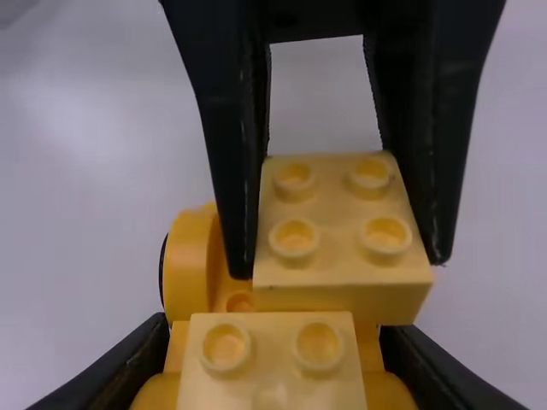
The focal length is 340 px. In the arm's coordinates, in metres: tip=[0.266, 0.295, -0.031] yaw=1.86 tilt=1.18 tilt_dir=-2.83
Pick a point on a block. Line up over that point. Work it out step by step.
Block: at (343, 213)
Spot straight below the gripper: (277, 331)
Offset right in the picture ~ 0.016 m
Offset up in the picture ~ 0.009 m
Picture right, in the arm's axes = (cos(yaw), sin(yaw)) = (cos(1.86), sin(1.86)) = (-0.285, 0.958)
Picture up, in the arm's axes = (-sin(yaw), cos(yaw)) = (-0.958, -0.285)
Move = offset right * picture right + offset up * picture up = 0.016 * (-0.285, 0.958) + 0.009 * (-0.958, -0.285) = (-0.013, 0.013) m
New position = tip + move = (0.266, 0.295) + (-0.013, 0.013) = (0.253, 0.308) m
Length of the move = sqrt((-0.013)**2 + 0.013**2) = 0.018 m
Lined up before moving (within 0.02 m)? 0.018 < 0.02, so yes
